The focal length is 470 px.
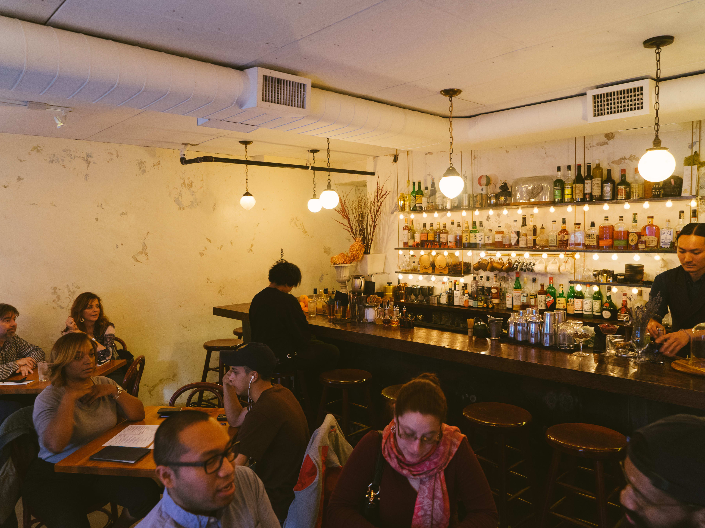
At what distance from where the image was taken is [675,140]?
164 inches

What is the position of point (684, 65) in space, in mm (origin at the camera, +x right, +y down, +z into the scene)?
(2267, -1358, 3213)

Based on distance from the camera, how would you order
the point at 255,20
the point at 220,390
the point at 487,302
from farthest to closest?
the point at 487,302
the point at 220,390
the point at 255,20

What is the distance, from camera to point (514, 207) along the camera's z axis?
16.6 feet

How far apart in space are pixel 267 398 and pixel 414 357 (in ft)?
5.90

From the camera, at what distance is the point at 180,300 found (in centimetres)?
575

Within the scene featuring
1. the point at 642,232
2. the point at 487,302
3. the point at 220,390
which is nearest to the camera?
the point at 220,390

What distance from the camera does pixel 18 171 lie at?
456 centimetres

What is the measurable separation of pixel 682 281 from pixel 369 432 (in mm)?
2526

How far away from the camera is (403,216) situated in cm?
613

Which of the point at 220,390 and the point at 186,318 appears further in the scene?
the point at 186,318

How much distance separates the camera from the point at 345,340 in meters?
3.93

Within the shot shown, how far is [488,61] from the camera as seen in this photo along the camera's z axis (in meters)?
3.07

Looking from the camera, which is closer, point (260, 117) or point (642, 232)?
point (260, 117)

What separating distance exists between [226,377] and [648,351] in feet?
7.88

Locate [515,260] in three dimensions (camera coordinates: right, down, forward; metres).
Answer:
(1.78, -0.04, 5.12)

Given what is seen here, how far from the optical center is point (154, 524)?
1.40 m

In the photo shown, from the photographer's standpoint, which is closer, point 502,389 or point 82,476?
point 82,476

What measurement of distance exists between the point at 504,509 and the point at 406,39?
2.66 meters

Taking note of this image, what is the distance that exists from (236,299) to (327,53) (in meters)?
4.08

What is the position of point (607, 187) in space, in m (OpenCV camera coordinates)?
(2.36, -0.71, 4.37)

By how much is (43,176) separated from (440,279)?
14.7ft

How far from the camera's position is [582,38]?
2.74 meters
